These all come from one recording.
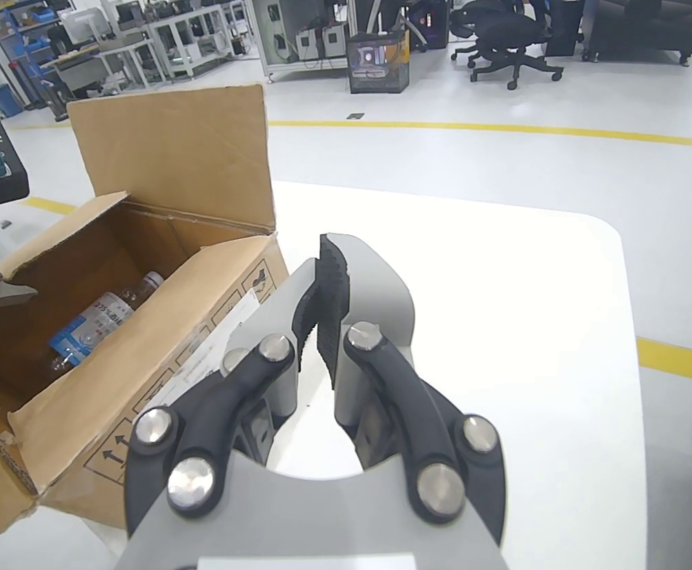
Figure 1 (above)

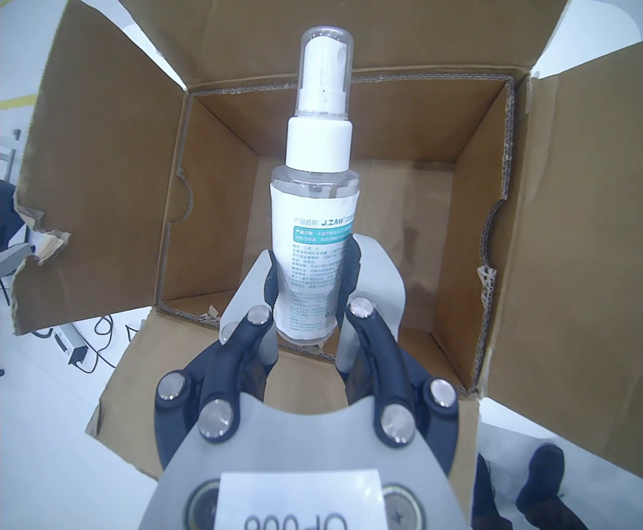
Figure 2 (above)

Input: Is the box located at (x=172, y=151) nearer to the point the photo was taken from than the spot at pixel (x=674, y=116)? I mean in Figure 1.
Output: Yes.
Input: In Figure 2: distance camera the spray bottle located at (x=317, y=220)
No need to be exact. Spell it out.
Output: One hundred four millimetres.
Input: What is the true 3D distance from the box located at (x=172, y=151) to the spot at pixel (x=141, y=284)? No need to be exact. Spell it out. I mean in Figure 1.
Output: Two hundred eighteen millimetres.
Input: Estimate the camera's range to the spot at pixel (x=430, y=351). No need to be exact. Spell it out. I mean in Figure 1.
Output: Three hundred eighty-one millimetres.
